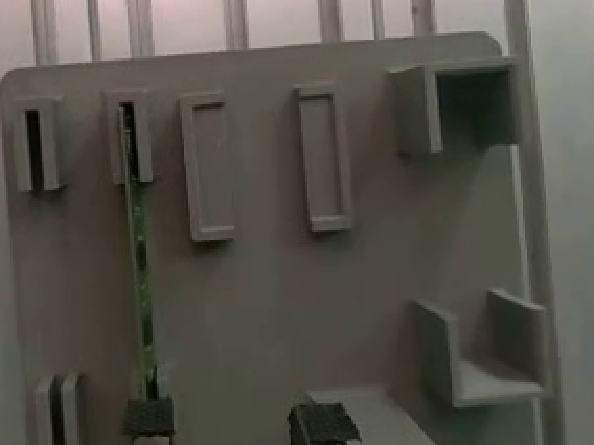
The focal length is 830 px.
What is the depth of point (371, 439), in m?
0.28
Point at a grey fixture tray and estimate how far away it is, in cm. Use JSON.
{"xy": [335, 241], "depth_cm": 33.7}
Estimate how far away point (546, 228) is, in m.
0.35
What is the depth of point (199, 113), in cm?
32.7
